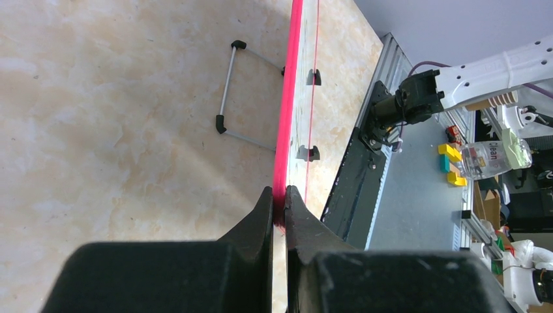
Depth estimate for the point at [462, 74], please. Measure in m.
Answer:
0.491 m
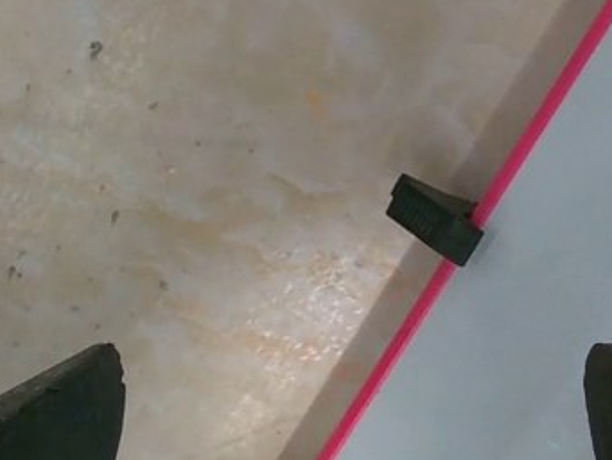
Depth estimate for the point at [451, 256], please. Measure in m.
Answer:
0.237 m
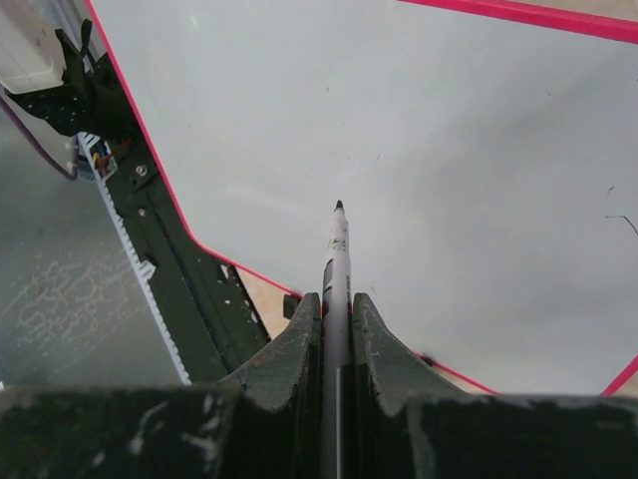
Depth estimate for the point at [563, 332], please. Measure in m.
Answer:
0.261 m
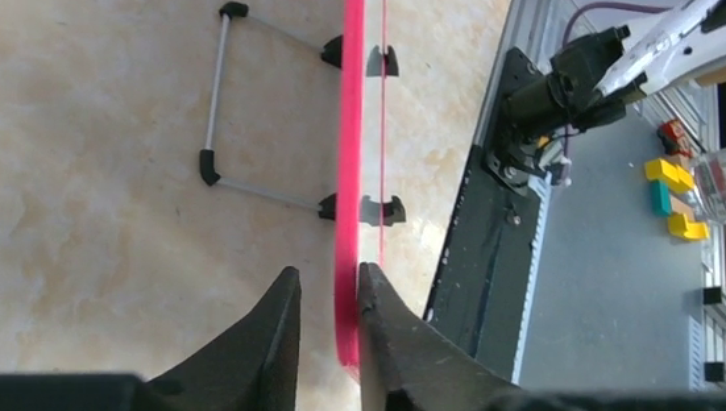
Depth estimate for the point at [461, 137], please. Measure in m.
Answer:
0.613 m
